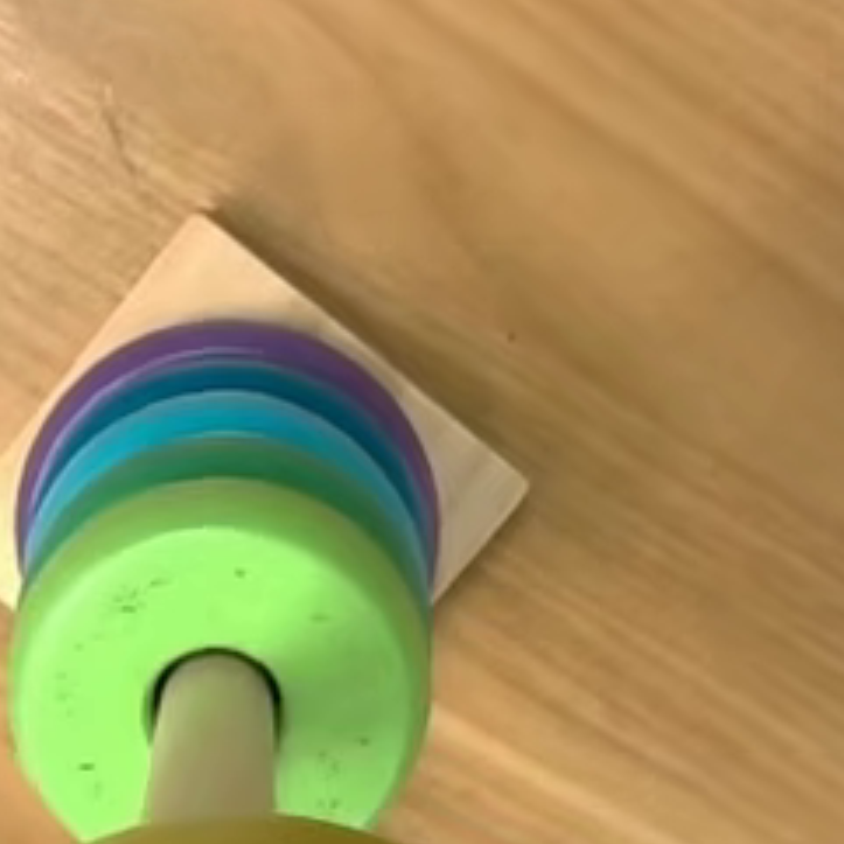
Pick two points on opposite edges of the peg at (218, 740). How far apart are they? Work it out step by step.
Actual size ≈ 1.4 cm
Edge pixels: (153, 736), (275, 744)
Size in the image = √((275 - 153)² + (744 - 736)²) = 122 px
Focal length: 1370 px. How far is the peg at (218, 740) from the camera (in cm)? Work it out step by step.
Distance from the camera = focal length · actual size / size in the image = 1370 · 1.4 / 122 = 15.7 cm
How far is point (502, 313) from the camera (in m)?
0.273
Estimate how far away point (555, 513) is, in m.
0.283
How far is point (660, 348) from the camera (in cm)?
27.4
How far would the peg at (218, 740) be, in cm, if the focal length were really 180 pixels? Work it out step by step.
Distance from the camera = focal length · actual size / size in the image = 180 · 1.4 / 122 = 2.1 cm
